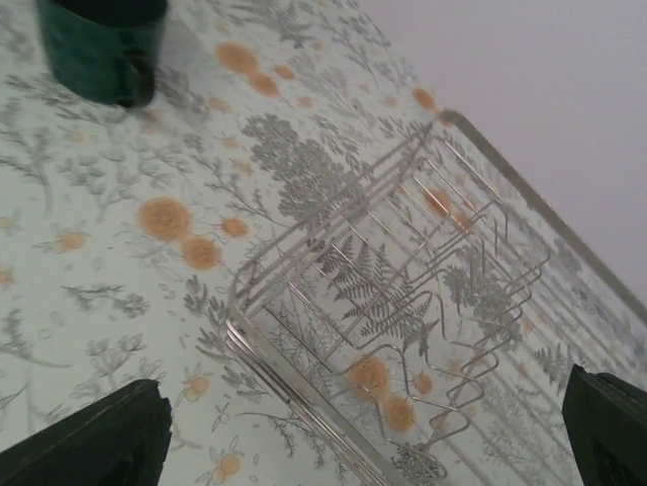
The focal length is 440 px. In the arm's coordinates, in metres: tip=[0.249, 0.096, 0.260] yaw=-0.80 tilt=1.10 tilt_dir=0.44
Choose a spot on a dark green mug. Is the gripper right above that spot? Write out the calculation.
Dark green mug: pixel (101, 34)
Where the gripper would land: (179, 476)
Error right in the picture ≈ -0.128 m
Error up in the picture ≈ 0.271 m
Picture right, in the arm's axes = (cos(yaw), sin(yaw)) = (cos(-0.80), sin(-0.80)) = (0.697, -0.717)
Picture up, in the arm's axes = (-sin(yaw), cos(yaw)) = (0.717, 0.697)
Move = error right · picture right + error up · picture up = -0.128 · (0.697, -0.717) + 0.271 · (0.717, 0.697) = (0.105, 0.281) m
Target = tip + move = (0.249, 0.096) + (0.105, 0.281) = (0.354, 0.377) m
Distance to move = √(0.105² + 0.281²) = 0.300 m
Lined up (within 0.02 m)? 0.300 ≥ 0.02, so no
